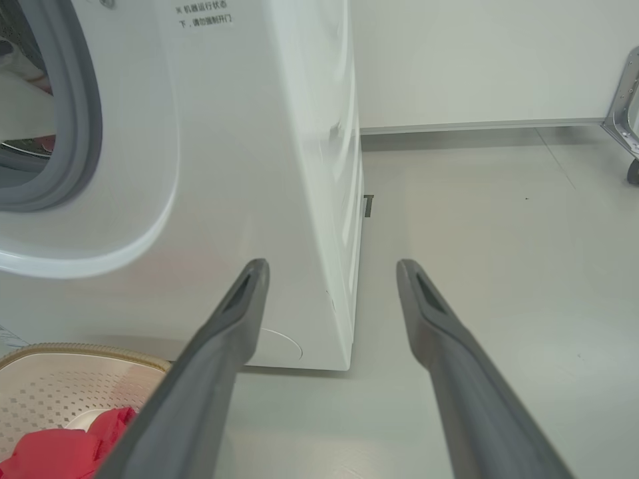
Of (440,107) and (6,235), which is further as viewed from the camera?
(440,107)

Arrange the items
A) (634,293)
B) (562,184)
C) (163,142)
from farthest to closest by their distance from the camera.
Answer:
(562,184) → (634,293) → (163,142)

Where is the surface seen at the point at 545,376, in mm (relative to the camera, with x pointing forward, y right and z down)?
(352, 253, 154)

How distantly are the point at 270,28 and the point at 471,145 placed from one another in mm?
713

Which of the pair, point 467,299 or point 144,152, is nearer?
point 144,152

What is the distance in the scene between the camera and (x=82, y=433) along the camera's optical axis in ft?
0.966

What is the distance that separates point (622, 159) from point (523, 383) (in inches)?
22.72

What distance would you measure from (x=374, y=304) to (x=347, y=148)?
0.711 ft

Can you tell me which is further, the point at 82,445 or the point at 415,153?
the point at 415,153

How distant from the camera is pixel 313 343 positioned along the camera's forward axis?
0.332m

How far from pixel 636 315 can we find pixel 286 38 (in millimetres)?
503

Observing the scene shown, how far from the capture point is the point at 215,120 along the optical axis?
185 millimetres

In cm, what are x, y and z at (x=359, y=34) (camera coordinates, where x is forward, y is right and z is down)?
(62.2, 7.2, -37.1)

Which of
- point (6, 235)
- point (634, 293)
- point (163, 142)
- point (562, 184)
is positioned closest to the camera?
point (163, 142)

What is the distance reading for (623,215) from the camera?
20.80 inches

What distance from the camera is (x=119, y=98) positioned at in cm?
19.9

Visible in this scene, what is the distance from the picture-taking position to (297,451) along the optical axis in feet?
1.085

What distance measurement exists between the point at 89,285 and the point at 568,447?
0.486 meters

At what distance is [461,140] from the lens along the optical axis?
782 mm

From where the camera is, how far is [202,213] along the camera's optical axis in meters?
0.229

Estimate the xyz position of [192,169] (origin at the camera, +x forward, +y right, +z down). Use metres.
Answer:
(0.207, -0.079, -0.043)

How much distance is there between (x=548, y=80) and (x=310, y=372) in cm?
67.9

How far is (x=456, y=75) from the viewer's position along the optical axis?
64.4 centimetres
